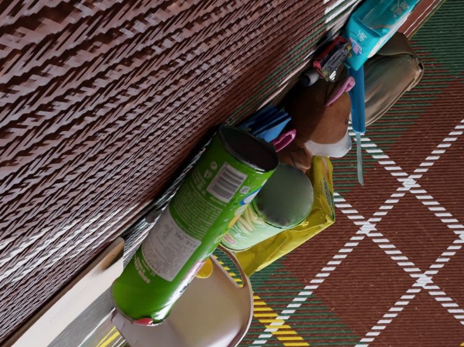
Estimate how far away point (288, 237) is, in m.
0.88
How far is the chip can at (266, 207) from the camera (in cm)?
69.8
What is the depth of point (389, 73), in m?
0.88
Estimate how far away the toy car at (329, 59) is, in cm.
70.9
